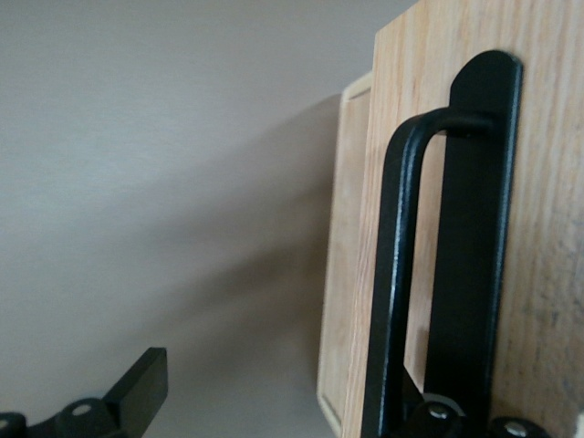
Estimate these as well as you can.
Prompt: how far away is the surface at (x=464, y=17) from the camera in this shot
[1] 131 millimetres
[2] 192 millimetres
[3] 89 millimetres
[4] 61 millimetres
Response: 1

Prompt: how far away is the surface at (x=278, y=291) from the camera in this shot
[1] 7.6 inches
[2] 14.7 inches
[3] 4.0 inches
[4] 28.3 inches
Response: 2

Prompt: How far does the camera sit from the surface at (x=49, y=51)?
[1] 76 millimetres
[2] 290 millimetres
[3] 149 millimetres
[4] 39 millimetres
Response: 2

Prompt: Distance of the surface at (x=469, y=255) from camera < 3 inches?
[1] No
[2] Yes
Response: 1

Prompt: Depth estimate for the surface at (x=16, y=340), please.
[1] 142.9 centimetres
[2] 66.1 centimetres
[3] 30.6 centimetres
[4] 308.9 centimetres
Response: 3

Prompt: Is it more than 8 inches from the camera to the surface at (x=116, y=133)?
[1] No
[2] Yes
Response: 2

